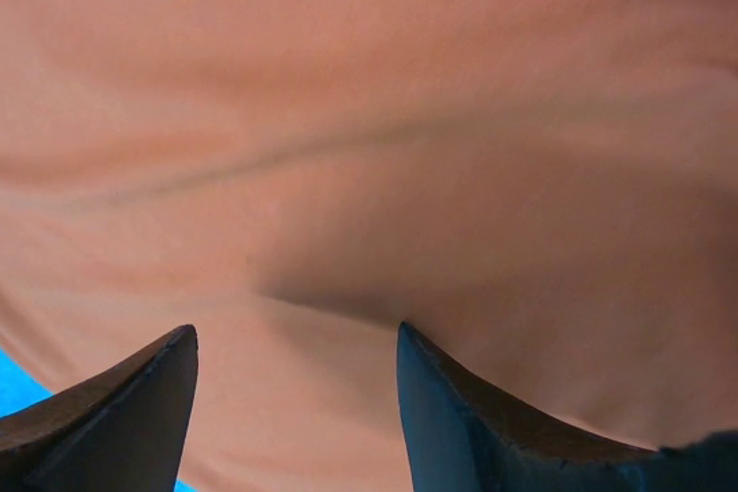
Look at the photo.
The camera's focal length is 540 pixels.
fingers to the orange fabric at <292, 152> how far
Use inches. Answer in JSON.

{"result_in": 2.0}

